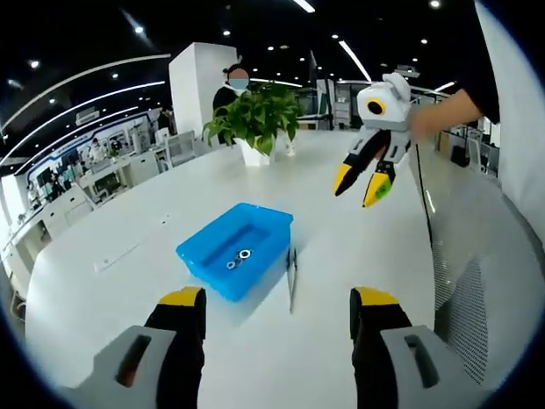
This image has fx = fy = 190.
Along the camera's viewing axis, pixel (174, 152) is 2.28 m out.
Along the camera's viewing axis, pixel (219, 103) is 1.32 m out.
Along the camera's viewing axis, pixel (333, 74) is 4.15 m out.
Along the camera's viewing axis, pixel (323, 146) is 1.03 m out.
